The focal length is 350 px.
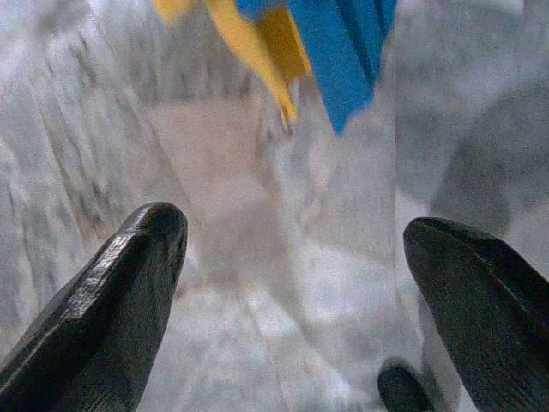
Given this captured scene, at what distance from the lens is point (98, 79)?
1003 millimetres

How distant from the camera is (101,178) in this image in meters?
0.897

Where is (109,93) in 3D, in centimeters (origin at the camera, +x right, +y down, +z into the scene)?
(-47.2, -31.2, 97.4)

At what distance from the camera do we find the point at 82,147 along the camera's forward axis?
948 millimetres

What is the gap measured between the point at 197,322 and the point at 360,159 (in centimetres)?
47.8

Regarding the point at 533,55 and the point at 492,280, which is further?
the point at 533,55

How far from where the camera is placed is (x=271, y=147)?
2.543ft

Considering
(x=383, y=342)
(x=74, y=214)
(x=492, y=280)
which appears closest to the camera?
(x=492, y=280)

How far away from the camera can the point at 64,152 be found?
962 millimetres

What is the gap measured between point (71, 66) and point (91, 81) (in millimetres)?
115

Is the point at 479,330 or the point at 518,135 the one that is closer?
the point at 479,330

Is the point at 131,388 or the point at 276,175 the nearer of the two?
the point at 131,388

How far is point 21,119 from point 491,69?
1259 mm

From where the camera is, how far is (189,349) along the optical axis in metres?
0.719

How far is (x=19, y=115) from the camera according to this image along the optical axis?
1.064m

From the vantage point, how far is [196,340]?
719 millimetres

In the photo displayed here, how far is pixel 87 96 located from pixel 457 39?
0.965 m

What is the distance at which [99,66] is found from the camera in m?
1.017

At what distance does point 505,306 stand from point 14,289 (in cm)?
111.0

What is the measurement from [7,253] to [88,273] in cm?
110.7

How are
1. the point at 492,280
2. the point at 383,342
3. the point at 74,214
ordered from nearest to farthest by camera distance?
the point at 492,280
the point at 383,342
the point at 74,214

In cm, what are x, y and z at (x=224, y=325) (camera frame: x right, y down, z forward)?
(-10.8, 24.7, 71.0)

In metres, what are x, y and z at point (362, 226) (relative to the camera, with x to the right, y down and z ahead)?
(0.165, 0.041, 0.671)
